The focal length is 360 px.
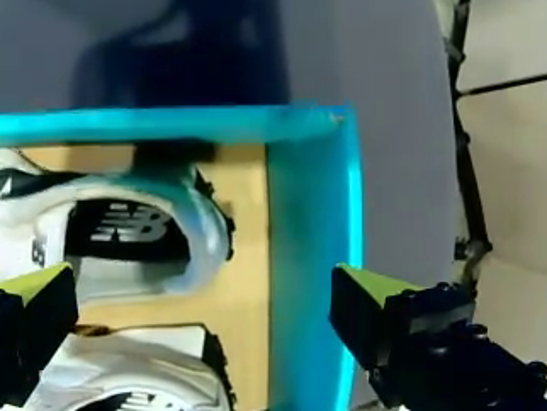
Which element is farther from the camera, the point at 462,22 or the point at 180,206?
the point at 462,22

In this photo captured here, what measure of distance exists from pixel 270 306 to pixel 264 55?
22.9 cm

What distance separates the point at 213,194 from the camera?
29.5 centimetres

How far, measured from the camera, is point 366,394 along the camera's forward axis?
1.289ft

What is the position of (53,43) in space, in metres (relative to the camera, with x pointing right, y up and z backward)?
(-0.185, 0.133, -0.240)

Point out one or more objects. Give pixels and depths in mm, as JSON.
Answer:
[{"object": "teal cardboard shoebox", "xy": [338, 230], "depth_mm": 199}]

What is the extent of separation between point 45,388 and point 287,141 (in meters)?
0.248

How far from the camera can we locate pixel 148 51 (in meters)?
0.268

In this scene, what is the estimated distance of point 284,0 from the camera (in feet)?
0.986

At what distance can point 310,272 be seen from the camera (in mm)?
242

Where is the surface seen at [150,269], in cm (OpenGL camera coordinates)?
(-8.7, -4.8, -24.7)

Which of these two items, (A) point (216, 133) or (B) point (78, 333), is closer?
(A) point (216, 133)

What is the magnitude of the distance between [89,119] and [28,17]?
0.655 feet

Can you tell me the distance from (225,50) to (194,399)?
28.0 cm

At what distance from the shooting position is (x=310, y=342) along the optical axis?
24.8cm

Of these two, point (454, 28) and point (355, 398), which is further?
point (454, 28)

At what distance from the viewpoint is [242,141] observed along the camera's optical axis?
0.274m

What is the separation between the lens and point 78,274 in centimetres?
22.8
